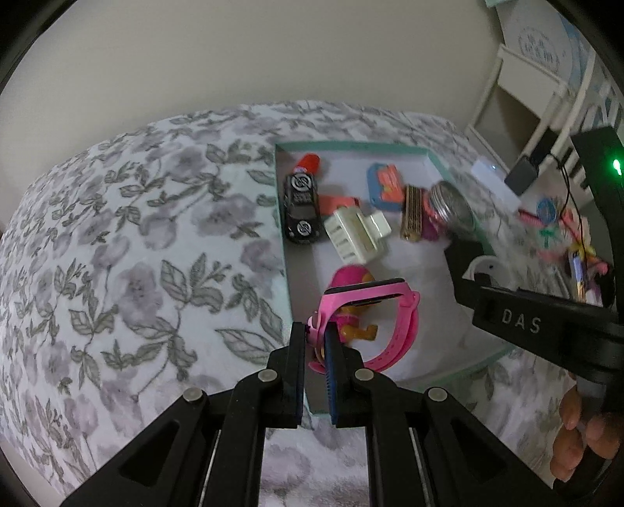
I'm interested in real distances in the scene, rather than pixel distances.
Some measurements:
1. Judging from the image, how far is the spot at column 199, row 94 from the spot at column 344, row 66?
approx. 302 millimeters
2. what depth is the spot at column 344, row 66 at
approx. 353 millimeters
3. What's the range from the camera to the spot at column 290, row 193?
approx. 209 millimeters
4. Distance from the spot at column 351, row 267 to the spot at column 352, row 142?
approx. 196 millimeters
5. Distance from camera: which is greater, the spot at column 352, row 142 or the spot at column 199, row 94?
the spot at column 199, row 94
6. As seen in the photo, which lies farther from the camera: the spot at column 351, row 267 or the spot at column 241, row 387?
the spot at column 351, row 267
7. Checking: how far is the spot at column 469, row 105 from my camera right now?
approx. 407 millimeters
